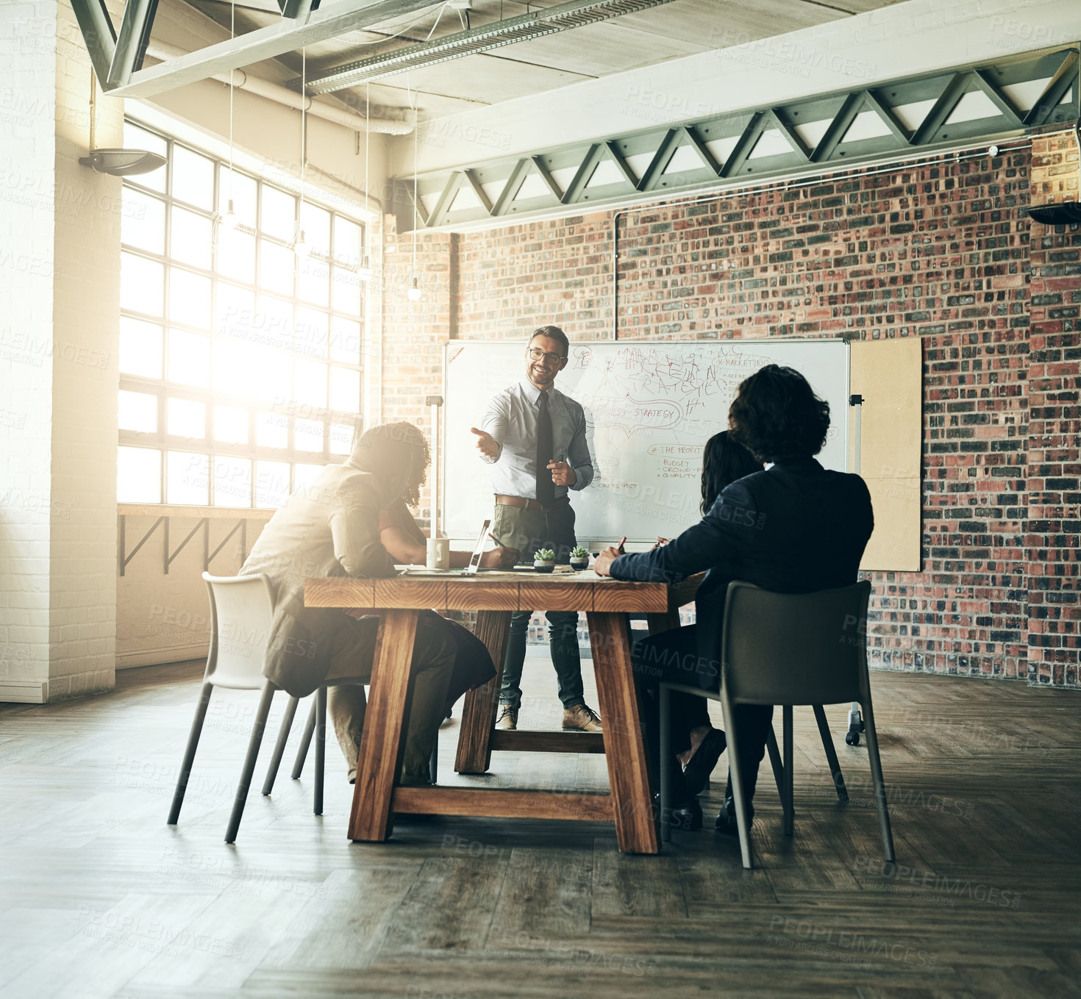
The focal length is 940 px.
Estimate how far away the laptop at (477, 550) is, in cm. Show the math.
Edge pixels: (489, 519), (471, 573)
Physical size ≈ 17.8 cm
Apparent size = √((489 - 471)² + (573 - 519)²) = 57 px
Distance = focal length × physical size / apparent size = 940 × 17.8 / 57 = 293.5 cm
